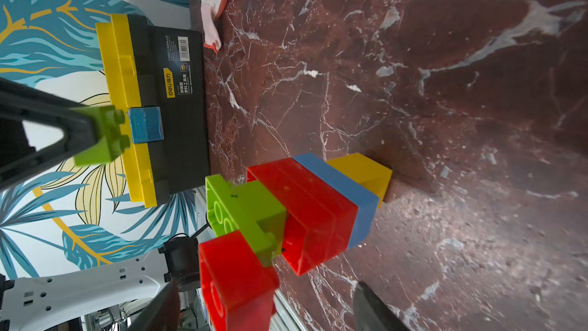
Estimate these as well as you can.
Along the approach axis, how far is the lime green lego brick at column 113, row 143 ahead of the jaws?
0.067 meters.
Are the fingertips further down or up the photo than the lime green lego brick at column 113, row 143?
Down.
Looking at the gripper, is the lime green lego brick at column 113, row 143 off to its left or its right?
Left.
